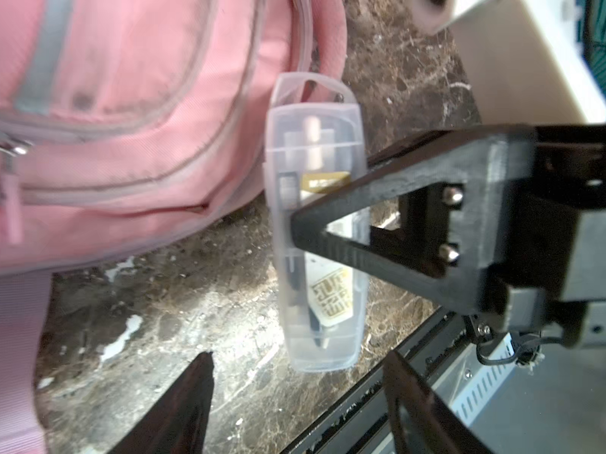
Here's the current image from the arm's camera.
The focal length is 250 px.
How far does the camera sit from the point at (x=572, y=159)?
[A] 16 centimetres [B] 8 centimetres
B
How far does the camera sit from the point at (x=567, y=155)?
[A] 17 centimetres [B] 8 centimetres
B
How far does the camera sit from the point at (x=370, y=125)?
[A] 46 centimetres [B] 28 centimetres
B
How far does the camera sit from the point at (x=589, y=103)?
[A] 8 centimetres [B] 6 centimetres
A
